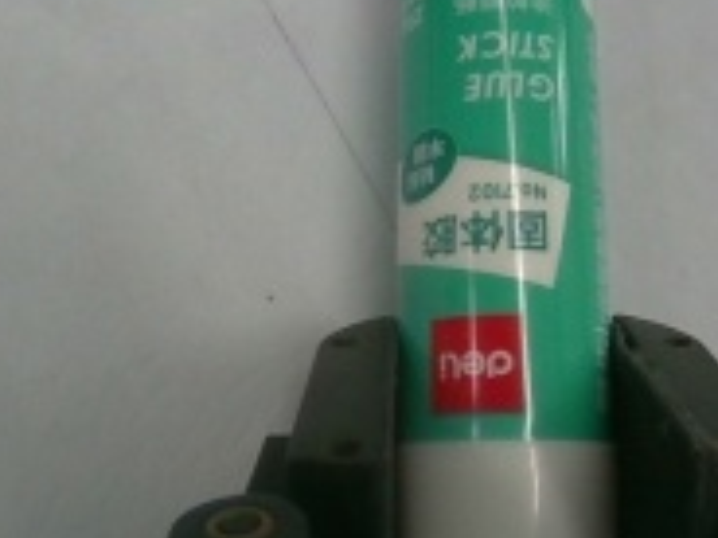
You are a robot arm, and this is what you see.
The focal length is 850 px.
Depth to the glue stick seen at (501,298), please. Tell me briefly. 0.079 m or so.
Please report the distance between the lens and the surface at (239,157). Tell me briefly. Around 0.120 m.
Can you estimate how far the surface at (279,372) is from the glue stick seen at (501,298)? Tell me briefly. It comes to 0.044 m.
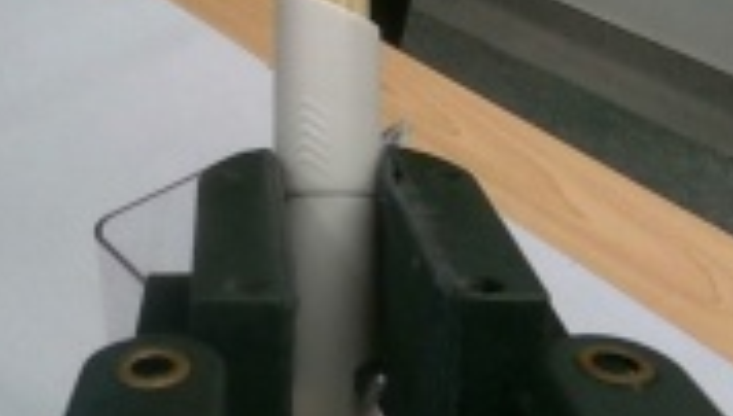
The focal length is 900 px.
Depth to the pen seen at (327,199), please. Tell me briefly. 0.095 m or so.
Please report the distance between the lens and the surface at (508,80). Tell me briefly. Around 1.732 m.
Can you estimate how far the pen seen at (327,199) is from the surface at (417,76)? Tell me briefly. It comes to 0.457 m.
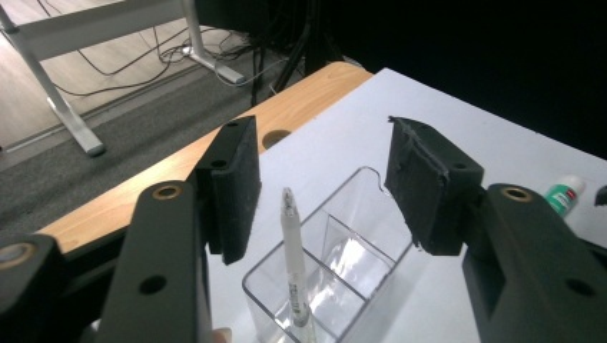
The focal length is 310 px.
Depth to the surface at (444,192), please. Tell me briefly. 0.084 m or so.
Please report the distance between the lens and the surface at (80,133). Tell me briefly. Around 1.261 m.
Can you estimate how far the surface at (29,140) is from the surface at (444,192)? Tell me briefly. It comes to 1.663 m.
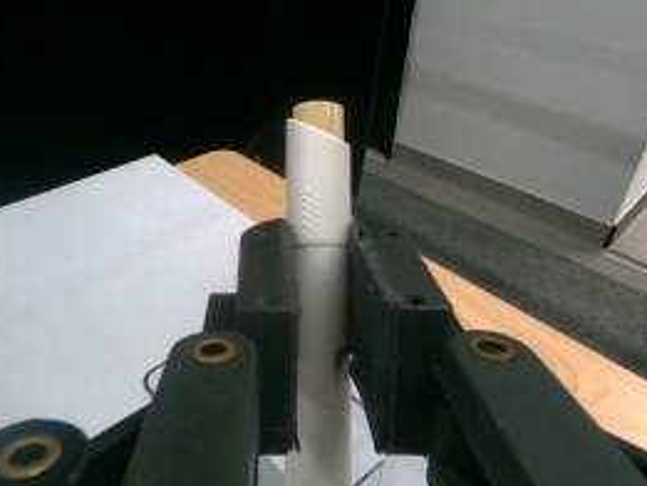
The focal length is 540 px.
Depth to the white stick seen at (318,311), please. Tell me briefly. 0.094 m or so.
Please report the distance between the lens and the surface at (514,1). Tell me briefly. Around 1.460 m.
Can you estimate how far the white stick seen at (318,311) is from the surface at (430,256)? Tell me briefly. It comes to 1.472 m.
